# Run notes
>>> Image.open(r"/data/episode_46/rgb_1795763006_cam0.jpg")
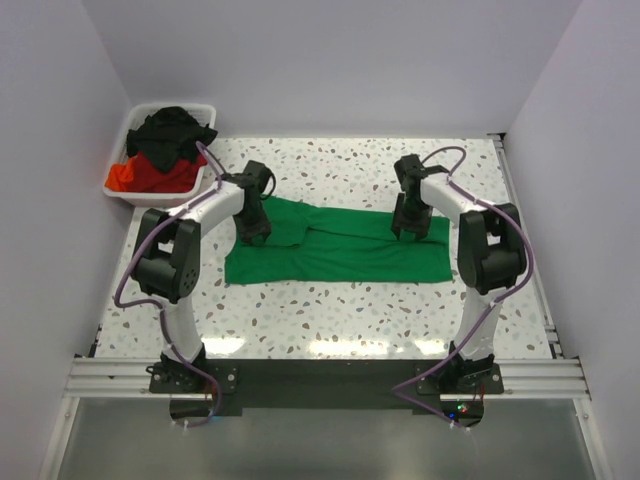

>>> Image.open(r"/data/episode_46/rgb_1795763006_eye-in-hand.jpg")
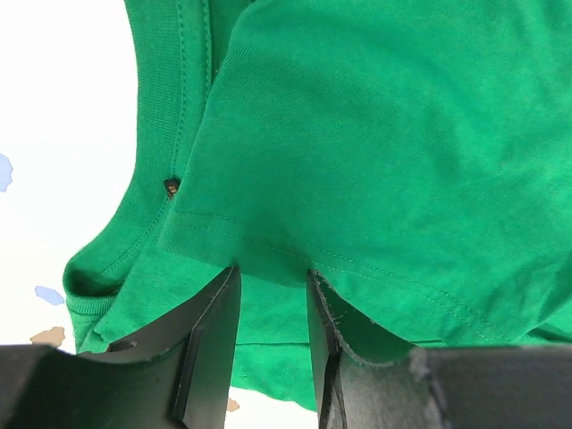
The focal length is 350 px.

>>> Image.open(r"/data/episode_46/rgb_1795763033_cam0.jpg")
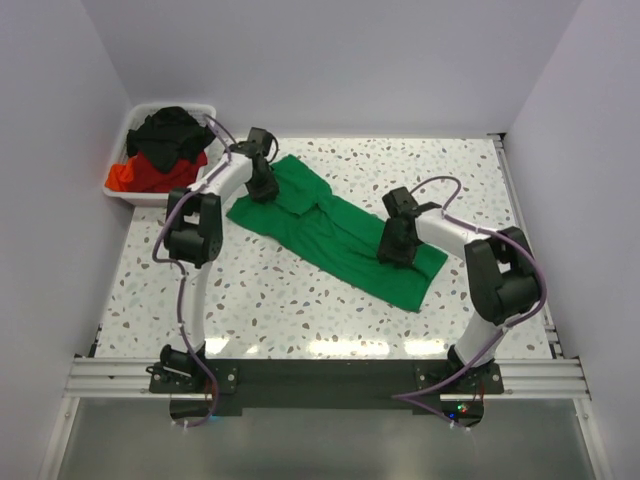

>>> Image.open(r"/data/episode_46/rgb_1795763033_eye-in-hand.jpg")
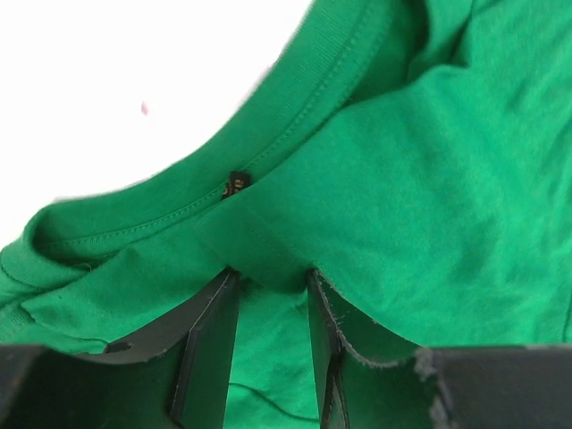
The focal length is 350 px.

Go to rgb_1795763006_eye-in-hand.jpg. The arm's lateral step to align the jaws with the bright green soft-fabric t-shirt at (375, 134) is 40 mm to the right.
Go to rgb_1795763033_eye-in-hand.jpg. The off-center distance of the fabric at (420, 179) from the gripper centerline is 60 mm to the right.
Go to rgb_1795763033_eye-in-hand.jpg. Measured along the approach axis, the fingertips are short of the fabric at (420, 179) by 24 mm.
